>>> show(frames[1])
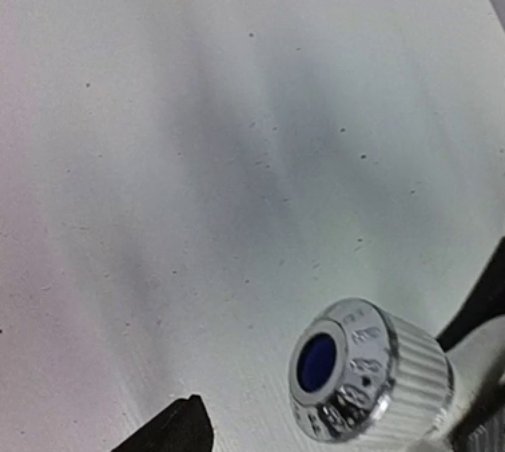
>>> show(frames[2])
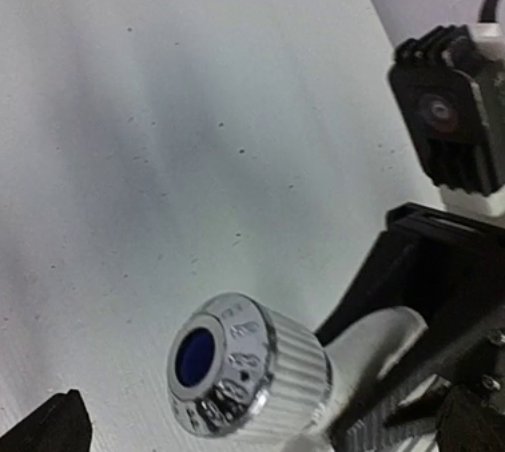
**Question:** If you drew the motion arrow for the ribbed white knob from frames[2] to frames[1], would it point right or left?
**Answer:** Right

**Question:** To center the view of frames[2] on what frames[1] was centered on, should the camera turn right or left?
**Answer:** Left

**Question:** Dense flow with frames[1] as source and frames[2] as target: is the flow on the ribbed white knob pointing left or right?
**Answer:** Left

